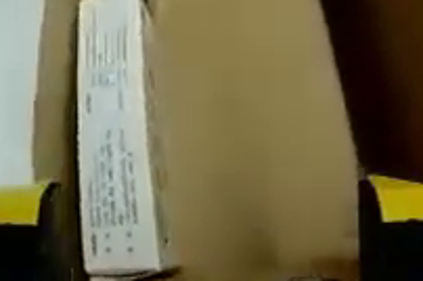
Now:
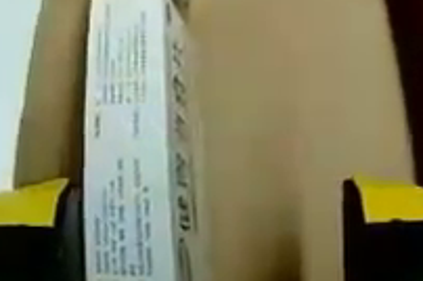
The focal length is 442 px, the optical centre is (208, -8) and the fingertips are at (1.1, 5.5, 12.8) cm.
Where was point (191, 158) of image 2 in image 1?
[159, 133]
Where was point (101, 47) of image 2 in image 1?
[89, 42]
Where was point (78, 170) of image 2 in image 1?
[69, 146]
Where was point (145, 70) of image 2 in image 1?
[126, 60]
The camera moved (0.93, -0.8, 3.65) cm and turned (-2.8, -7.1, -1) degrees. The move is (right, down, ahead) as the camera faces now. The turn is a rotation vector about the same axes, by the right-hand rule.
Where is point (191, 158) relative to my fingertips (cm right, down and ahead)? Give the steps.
In image 1: (159, 133)
Lens distortion: small
Without the rotation = (159, 133) rotated by (2.8, 7.1, 1) degrees = (212, 108)
Disparity in y = 108 − 158 = -50 px
Pixels from centre = 108 − (-8) = 116 px
Depth = (focal length × move down − pixels from centre × move ahead) ÷ disparity = (442 × (-0.8) − 116 × 3.65) ÷ (-50) = (-353.6 − 423.4) ÷ (-50) = -777 ÷ (-50) = 15.5 cm
Right of the camera ≈ -0.6 cm
Down from the camera ≈ 6.2 cm
From the fingertips = (right, down, depth) − fingertips = (-0.6, 6.2, 15.5) − (1.1, 5.5, 12.8) = (-1.7, 0.7, 2.7) cm
If I closed now, would that point be between the fingertips? no
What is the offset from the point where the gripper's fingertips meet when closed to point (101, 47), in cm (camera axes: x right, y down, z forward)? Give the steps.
In image 1: (89, 42)
Lens distortion: small
Without the rotation = (89, 42) rotated by (2.8, 7.1, 1) degrees = (146, 18)
Disparity in x = 146 − 101 = 45 px
Pixels from centre = 146 − 208 = -62 px
Depth = (focal length × move right − pixels from centre × move ahead) ÷ disparity = (442 × 0.93 − (-62) × 3.65) ÷ 45 = (411.06 − (-226.3)) ÷ 45 = 637.36 ÷ 45 = 14.2 cm
Right of the camera = (x − centre x) × depth ÷ focal length = (101 − 208) × 14.2 ÷ 442 = -3.4 cm
Down from the camera = (y − centre y) × depth ÷ focal length = (47 − (-8)) × 14.2 ÷ 442 = 1.8 cm
From the fingertips = (right, down, depth) − fingertips = (-3.4, 1.8, 14.2) − (1.1, 5.5, 12.8) = (-4.5, -3.7, 1.4) cm
If I closed now, would that point be between the fingertips? no
